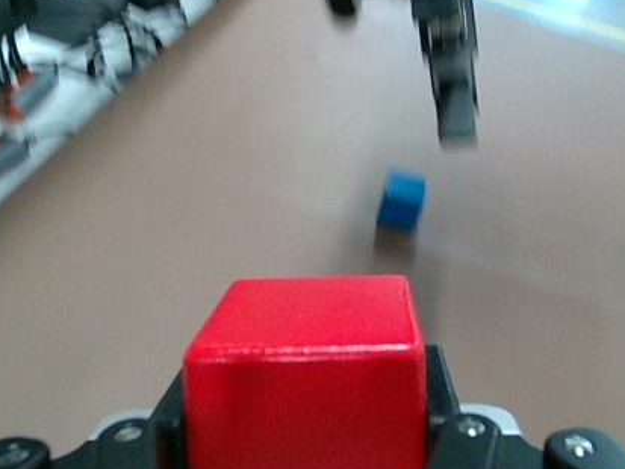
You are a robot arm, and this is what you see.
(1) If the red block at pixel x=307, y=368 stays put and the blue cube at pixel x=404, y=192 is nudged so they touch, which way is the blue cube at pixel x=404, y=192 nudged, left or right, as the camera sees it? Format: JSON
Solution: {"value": "left"}
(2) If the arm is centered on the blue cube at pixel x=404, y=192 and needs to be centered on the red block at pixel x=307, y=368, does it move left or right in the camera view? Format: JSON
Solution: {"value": "left"}
